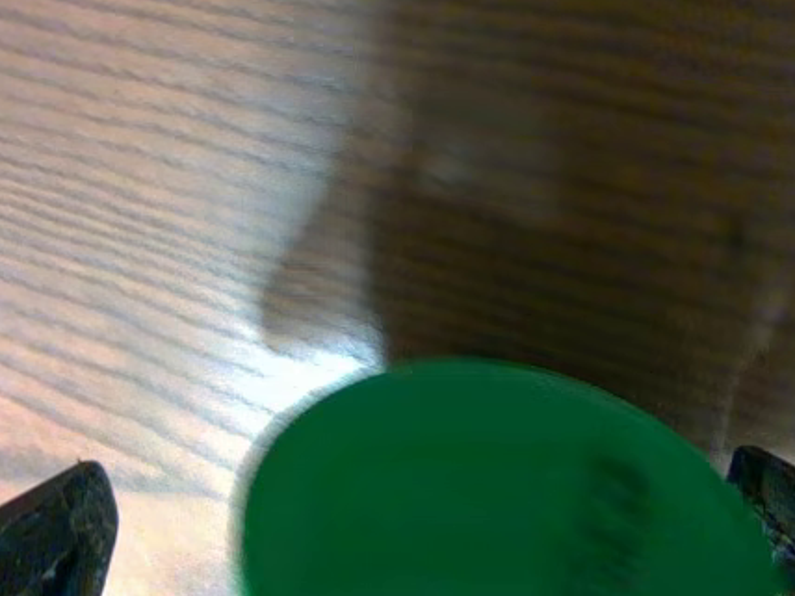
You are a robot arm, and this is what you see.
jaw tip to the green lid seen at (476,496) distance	23 millimetres
